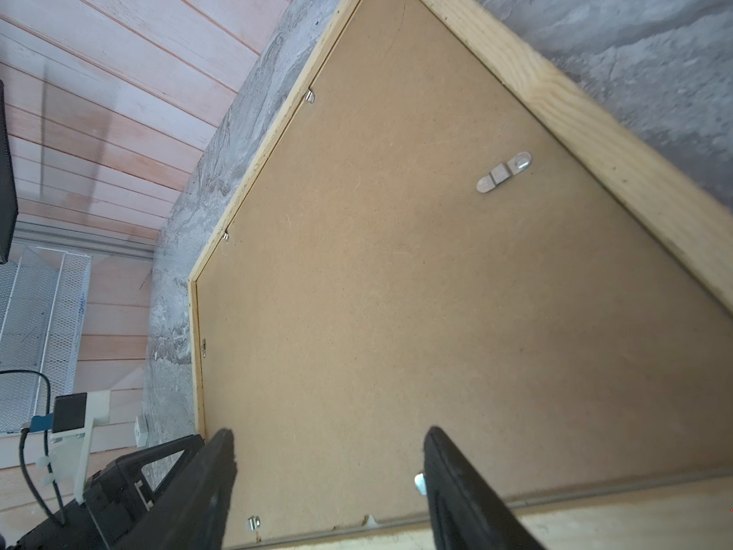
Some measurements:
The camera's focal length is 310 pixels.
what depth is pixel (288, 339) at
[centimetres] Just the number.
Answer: 25.7
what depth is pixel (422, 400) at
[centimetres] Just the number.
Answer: 16.7
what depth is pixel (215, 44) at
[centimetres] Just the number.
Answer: 37.5
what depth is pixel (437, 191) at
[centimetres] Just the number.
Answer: 17.7
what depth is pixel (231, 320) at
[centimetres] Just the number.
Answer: 34.0
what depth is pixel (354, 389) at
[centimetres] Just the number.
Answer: 19.9
